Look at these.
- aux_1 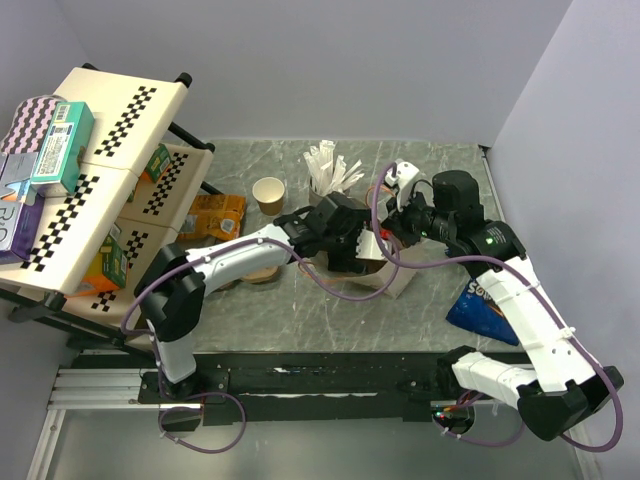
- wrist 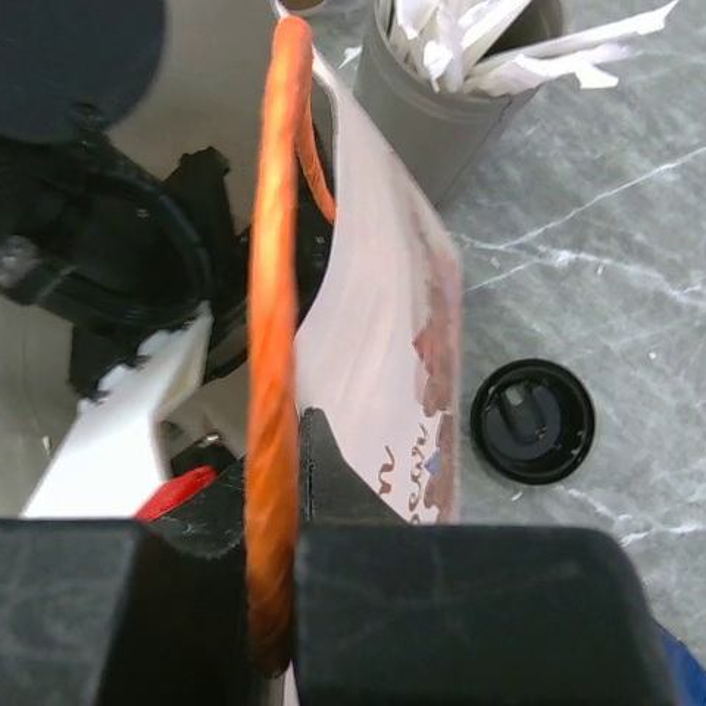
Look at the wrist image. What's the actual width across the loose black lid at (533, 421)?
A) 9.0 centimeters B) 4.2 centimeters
A
